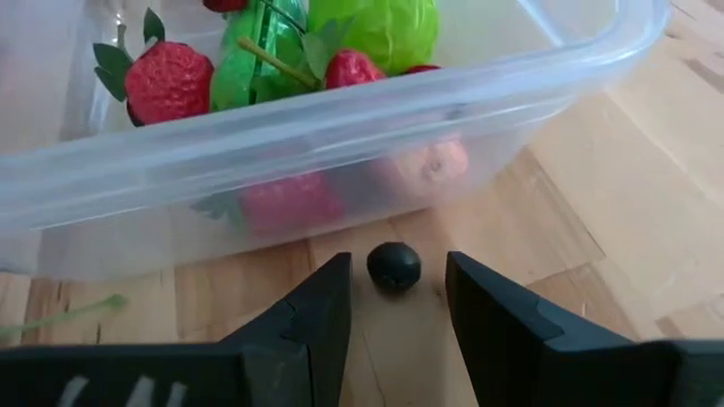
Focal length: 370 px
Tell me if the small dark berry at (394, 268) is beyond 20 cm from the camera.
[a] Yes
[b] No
b
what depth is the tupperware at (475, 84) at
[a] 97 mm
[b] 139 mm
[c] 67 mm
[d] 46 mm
c
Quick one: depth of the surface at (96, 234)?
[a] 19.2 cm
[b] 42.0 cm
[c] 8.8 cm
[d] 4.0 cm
c
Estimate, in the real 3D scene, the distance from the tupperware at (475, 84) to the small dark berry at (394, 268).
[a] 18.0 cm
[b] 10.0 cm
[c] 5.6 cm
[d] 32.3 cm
c
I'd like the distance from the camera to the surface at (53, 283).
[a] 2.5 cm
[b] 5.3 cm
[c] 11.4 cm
c
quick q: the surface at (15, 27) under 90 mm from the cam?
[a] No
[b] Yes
a
